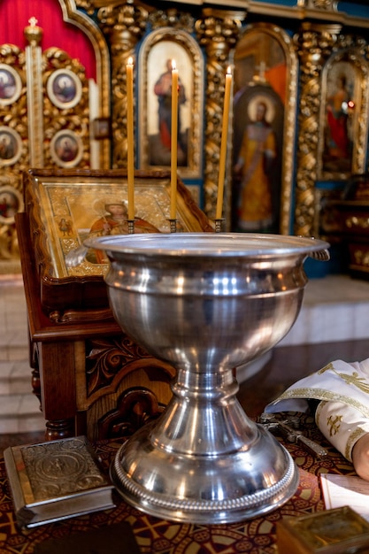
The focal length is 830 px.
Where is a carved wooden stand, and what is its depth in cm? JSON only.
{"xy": [87, 365], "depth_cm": 176.3}
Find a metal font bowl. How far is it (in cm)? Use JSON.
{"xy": [204, 350], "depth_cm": 134.7}
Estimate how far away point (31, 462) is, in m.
1.473
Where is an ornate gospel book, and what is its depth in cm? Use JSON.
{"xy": [56, 480], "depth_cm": 141.2}
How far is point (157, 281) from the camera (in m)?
1.317
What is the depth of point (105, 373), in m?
1.770
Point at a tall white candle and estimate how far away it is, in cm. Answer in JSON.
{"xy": [130, 141], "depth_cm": 157.0}
